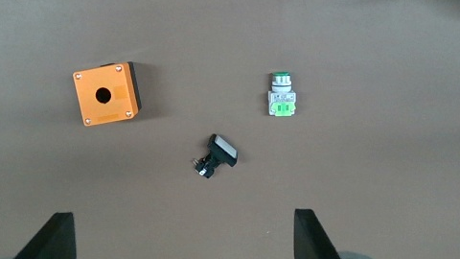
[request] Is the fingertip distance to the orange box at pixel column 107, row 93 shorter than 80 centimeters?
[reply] yes
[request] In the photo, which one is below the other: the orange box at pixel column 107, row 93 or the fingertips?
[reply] the fingertips
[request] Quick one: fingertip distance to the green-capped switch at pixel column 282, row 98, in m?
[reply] 0.402 meters
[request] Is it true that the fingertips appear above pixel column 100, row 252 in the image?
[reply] yes
